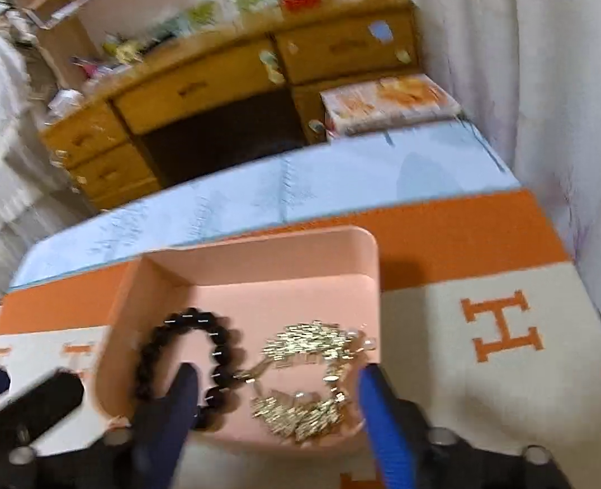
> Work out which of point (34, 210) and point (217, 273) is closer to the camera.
Point (217, 273).
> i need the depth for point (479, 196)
25.5 cm.
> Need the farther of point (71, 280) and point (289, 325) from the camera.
Probably point (71, 280).
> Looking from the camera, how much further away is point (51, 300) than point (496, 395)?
Around 17.1 cm deeper.
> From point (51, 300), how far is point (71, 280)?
roughly 3.8 cm
